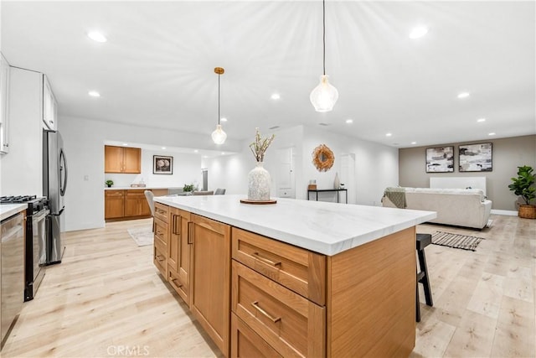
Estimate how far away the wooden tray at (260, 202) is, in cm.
189.7
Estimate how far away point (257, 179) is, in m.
1.93
